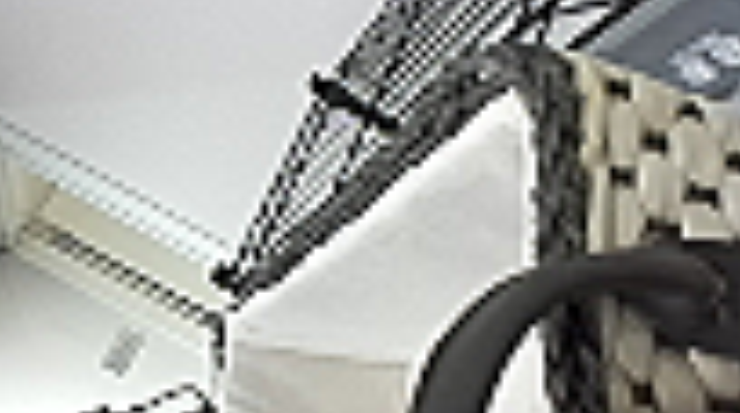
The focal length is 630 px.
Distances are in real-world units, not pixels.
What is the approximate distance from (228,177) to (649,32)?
881 mm

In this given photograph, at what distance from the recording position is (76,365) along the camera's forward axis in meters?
2.541

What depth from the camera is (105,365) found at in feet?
8.497

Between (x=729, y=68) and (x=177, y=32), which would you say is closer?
(x=729, y=68)

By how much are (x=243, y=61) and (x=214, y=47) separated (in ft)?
0.171

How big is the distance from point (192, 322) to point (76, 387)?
1.799 feet

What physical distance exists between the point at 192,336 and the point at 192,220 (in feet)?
4.398

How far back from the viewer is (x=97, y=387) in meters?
2.566

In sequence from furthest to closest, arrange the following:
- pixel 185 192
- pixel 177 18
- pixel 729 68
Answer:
pixel 185 192
pixel 177 18
pixel 729 68

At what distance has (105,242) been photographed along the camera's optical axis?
101.24 inches

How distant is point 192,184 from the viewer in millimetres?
1418

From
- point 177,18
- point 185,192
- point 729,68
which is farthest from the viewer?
point 185,192

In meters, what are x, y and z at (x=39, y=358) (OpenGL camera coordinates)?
(-1.371, -0.633, -2.486)

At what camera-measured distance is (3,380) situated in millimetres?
2406

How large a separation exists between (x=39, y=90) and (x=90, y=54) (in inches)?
10.18

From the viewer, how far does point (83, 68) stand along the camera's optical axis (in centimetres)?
118.1

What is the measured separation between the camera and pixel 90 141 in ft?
4.671

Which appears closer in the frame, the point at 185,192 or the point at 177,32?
the point at 177,32

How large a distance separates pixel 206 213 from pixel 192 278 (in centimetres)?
126.3

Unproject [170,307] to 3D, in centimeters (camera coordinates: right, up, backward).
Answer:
(-86.1, -43.8, -264.9)

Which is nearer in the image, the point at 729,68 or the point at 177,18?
the point at 729,68

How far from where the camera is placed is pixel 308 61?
961mm

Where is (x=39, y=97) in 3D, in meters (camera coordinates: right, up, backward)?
(-0.720, 0.238, -1.332)
